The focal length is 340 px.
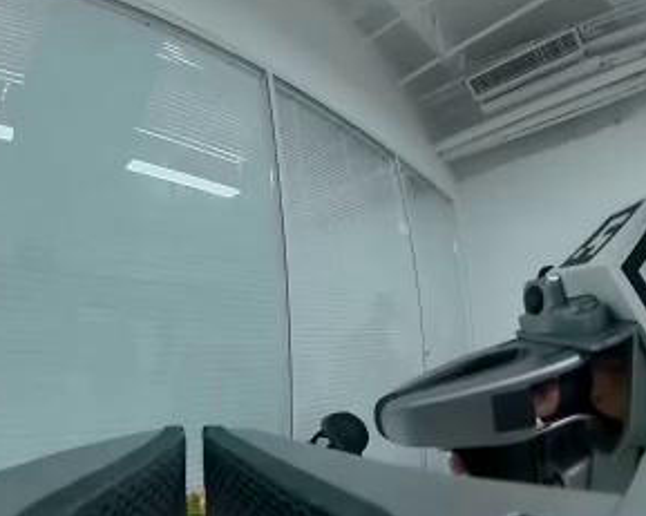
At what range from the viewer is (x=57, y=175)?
0.574 m

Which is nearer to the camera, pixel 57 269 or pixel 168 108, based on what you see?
pixel 57 269

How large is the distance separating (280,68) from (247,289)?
0.977 meters

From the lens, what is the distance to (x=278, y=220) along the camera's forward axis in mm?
1119

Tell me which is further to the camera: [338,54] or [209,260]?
[338,54]

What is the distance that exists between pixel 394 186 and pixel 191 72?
1270 millimetres

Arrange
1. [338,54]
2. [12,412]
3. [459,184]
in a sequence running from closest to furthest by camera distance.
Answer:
[12,412], [338,54], [459,184]

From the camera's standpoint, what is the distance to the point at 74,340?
544 mm

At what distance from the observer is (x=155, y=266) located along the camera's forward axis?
732mm

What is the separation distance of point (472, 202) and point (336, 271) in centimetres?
211.9

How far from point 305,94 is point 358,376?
46.25 inches

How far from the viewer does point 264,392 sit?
3.053 ft

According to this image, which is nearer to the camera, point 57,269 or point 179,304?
point 57,269

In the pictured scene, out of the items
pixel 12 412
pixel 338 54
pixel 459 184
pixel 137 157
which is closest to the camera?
pixel 12 412

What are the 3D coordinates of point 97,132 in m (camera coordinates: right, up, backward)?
(-0.534, 0.327, -0.673)

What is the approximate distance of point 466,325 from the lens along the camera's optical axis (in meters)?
2.494

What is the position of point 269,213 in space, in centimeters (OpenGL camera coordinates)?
(-16.9, 14.7, -109.4)

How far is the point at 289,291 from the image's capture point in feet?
3.511

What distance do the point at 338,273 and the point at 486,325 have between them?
1.932 m

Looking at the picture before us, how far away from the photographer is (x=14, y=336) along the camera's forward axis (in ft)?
1.463

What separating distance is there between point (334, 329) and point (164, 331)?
64.5 cm

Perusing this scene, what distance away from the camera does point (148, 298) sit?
70.2cm

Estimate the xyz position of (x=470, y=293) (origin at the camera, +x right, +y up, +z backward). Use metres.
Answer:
(1.161, -0.268, -2.749)
